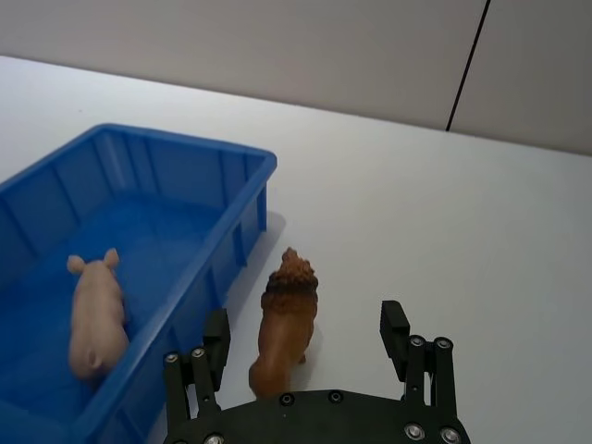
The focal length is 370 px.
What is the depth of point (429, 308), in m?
0.282
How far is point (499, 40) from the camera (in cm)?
42.2
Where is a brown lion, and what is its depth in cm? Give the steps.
Position in the image: (285, 315)
Edge pixels: (262, 320), (313, 329)
Size in pixels = sqrt((313 - 262)^2 + (329 - 320)^2) = 52 px
True size ≈ 3.0 cm
Depth = focal length * true size / size in pixels = 370 * 3.0 / 52 = 21.3 cm
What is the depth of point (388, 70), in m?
0.485
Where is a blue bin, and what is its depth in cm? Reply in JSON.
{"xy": [242, 154], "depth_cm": 30.8}
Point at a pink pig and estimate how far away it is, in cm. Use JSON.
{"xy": [96, 315], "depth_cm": 20.2}
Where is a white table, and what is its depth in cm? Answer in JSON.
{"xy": [445, 212], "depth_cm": 37.2}
